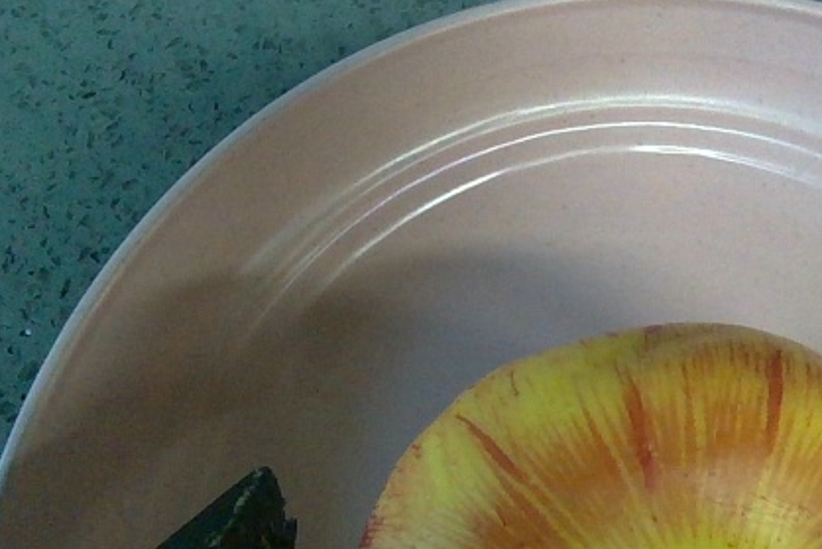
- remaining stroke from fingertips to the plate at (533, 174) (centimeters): 6.3
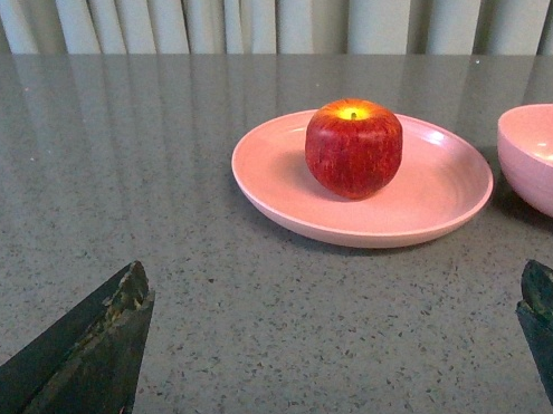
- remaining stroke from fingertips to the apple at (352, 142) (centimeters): 19.1
